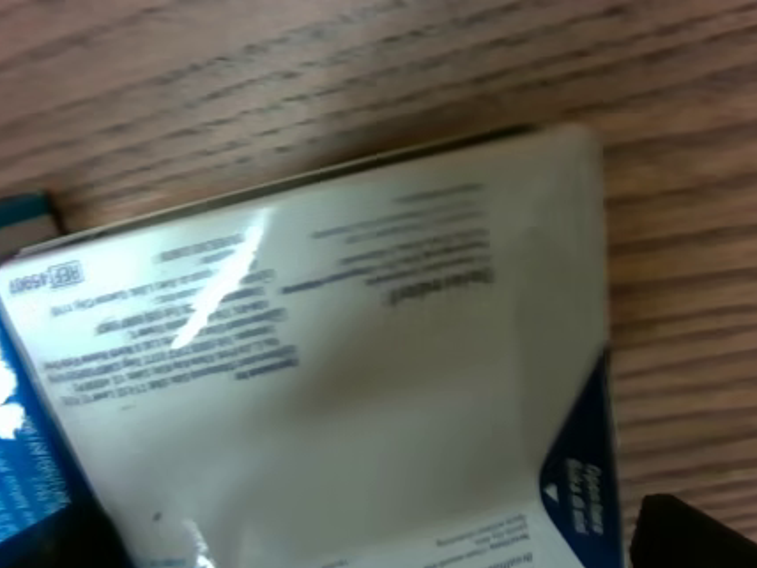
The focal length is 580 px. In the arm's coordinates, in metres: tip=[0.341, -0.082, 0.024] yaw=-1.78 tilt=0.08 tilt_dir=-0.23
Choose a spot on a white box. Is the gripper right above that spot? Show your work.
White box: pixel (324, 354)
Where the gripper would land: (370, 527)
Error right in the image ≈ -0.006 m
Error up in the image ≈ 0.033 m
Image right, in the arm's axes = (cos(yaw), sin(yaw)) = (cos(-1.78), sin(-1.78)) = (-0.208, -0.978)
Image up, in the arm's axes = (-sin(yaw), cos(yaw)) = (0.978, -0.208)
Move = error right · image right + error up · image up = -0.006 · (-0.208, -0.978) + 0.033 · (0.978, -0.208) = (0.034, -0.001) m
Goal = tip + move = (0.341, -0.082) + (0.034, -0.001) = (0.375, -0.083) m
Length of the move = √(0.034² + (-0.001)²) = 0.034 m
Lined up (within 0.02 m)? 0.034 ≥ 0.02, so no
